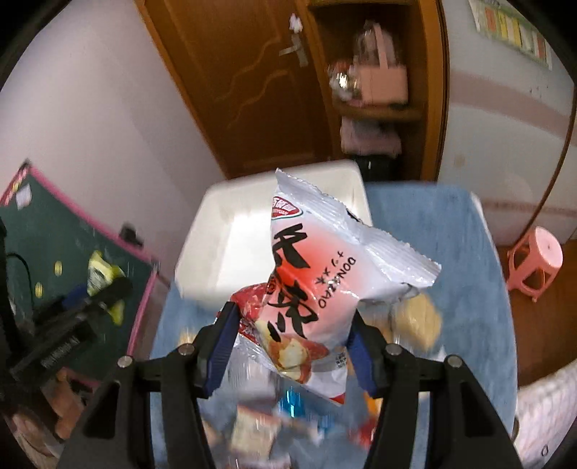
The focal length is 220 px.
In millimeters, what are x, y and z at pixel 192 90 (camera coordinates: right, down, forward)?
(-613, -1006, 1041)

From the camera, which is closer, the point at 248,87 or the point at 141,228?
the point at 141,228

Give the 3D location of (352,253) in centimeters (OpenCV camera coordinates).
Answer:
(2.7, 0.2, 8.9)

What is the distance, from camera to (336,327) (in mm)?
84

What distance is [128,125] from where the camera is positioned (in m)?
0.751

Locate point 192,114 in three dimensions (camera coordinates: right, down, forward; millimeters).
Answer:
(-648, -898, 1180)

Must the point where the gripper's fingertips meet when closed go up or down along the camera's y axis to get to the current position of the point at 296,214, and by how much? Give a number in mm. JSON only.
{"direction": "up", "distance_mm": 53}

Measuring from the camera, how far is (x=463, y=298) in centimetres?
26.2

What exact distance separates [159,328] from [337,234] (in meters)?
0.449

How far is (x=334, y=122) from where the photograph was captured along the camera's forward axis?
1.143m

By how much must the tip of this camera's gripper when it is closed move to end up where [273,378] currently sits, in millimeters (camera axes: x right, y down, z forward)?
(-23, 146, 142)

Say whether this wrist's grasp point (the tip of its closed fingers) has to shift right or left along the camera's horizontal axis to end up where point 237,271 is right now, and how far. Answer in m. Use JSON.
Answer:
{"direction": "left", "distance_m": 0.100}

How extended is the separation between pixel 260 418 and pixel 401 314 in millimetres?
240

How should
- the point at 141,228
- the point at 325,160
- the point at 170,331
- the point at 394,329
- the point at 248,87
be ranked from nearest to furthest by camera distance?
the point at 394,329 → the point at 170,331 → the point at 141,228 → the point at 248,87 → the point at 325,160

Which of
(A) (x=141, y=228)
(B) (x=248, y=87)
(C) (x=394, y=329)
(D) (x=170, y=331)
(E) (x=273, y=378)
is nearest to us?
(C) (x=394, y=329)

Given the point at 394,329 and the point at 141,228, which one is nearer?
the point at 394,329

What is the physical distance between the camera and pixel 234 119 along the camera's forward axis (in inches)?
48.22

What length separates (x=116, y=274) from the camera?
142 mm

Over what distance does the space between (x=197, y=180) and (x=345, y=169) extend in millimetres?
1223

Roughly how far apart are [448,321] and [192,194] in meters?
1.423

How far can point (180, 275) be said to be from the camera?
344 millimetres

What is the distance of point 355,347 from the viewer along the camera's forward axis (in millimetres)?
86

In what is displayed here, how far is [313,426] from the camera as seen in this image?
0.226m

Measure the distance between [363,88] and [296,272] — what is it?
79.7cm

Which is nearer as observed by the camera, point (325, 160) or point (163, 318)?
point (163, 318)

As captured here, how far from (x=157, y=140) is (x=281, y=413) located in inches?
51.46

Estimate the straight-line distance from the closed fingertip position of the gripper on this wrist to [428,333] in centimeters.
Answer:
21.3
